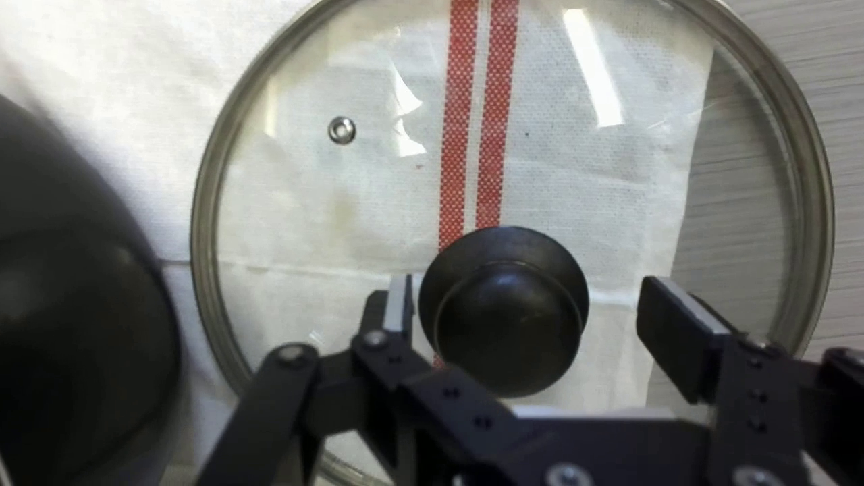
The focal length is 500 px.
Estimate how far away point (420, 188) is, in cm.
19.7
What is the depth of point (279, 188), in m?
0.202
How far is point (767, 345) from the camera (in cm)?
11.9
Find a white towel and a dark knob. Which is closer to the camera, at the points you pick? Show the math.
White towel: at (124, 69), depth ≈ 19.3 cm
Dark knob: at (502, 304), depth ≈ 16.4 cm
Depths: 16.4 < 19.3
Closer to the camera: dark knob
